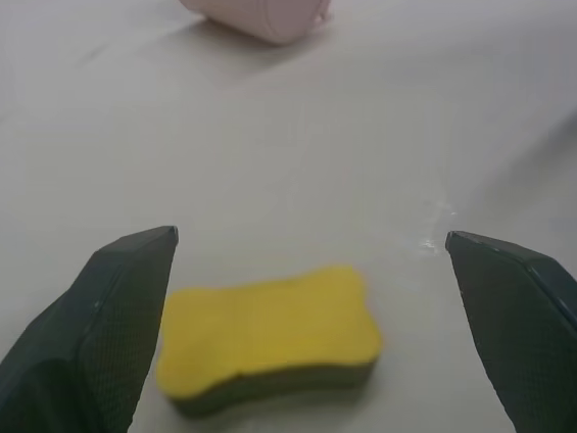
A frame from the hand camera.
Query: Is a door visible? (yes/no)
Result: no
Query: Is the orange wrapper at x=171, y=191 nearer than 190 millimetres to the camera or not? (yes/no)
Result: I can't tell, because I don't see any orange wrapper.
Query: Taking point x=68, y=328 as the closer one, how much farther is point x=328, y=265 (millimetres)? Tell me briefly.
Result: 94 millimetres farther.
